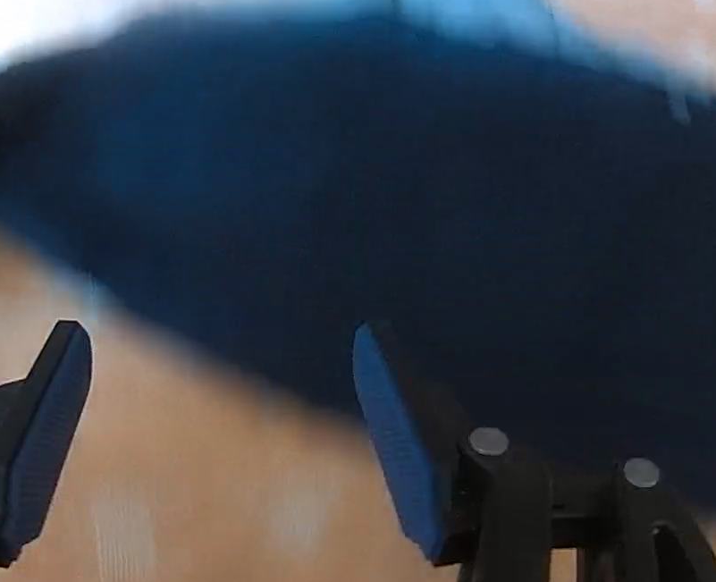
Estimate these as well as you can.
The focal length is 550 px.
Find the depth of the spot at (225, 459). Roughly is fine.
22 centimeters
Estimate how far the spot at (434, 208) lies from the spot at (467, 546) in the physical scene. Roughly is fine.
21 centimeters
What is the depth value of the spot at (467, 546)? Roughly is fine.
7 centimeters
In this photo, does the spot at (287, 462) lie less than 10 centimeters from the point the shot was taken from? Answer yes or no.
no
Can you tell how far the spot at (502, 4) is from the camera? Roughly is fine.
37 centimeters
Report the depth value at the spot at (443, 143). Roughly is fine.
29 centimeters
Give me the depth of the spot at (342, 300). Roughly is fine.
25 centimeters
